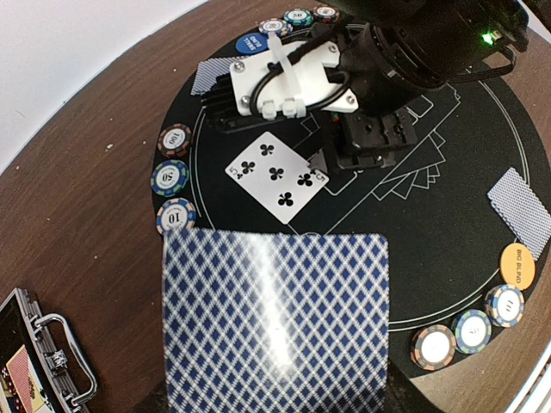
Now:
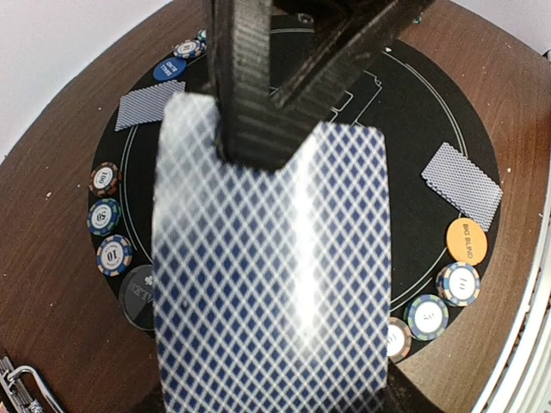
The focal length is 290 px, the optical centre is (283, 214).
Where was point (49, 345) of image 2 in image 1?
[86, 297]
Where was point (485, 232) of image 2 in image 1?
[535, 261]
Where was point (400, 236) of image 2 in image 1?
[461, 249]
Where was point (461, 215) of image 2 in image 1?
[516, 240]
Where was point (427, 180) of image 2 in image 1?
[492, 200]
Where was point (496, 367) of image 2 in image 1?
[520, 392]
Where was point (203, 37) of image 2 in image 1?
[291, 18]
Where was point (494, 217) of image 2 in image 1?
[544, 249]
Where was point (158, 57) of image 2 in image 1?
[241, 30]
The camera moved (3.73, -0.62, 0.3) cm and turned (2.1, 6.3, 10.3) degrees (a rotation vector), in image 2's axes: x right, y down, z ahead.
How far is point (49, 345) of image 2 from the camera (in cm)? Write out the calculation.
Same point in image 1: (86, 297)
Lens distortion: too large to triangulate
Depth by eye ≈ 22.3 cm
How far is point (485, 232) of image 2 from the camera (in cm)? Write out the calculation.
Same point in image 1: (535, 261)
Lens distortion: too large to triangulate
Depth by eye ≈ 24.6 cm
